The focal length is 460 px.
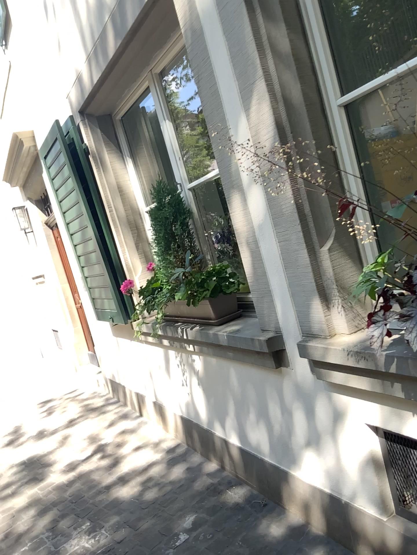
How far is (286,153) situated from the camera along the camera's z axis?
1.25 m

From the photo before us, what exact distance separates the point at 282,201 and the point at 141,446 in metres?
2.37

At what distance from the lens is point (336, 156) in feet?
5.14

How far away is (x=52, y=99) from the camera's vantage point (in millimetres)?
3645

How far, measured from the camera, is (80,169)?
3.35 metres

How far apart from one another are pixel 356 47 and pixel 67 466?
3.22 m

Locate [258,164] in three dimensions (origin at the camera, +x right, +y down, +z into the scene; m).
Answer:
(0.16, -0.36, 1.48)

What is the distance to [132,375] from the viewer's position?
389cm

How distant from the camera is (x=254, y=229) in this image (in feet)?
5.99

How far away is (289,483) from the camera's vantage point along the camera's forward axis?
2.10 meters

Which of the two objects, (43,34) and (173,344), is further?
(43,34)

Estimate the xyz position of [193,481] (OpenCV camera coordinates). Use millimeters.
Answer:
(-92, 1185, 2670)

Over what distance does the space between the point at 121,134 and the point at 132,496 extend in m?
2.35

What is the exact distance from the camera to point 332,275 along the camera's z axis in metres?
1.59

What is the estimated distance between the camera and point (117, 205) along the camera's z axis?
3.28 meters

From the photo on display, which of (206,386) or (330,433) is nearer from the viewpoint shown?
(330,433)

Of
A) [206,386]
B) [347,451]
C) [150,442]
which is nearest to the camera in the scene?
[347,451]

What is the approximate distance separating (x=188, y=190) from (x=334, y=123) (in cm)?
131

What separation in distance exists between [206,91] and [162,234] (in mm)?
944

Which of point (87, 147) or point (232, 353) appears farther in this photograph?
point (87, 147)

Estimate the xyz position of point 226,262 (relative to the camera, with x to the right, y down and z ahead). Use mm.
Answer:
(97, -80, 2719)

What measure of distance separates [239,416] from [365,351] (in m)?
1.12

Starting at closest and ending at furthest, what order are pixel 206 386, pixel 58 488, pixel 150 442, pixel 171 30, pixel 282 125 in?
pixel 282 125 → pixel 171 30 → pixel 206 386 → pixel 58 488 → pixel 150 442
